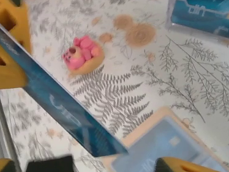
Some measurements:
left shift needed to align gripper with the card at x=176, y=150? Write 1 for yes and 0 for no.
0
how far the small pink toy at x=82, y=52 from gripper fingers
10.8 inches
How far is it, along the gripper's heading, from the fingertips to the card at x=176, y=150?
5.6 inches
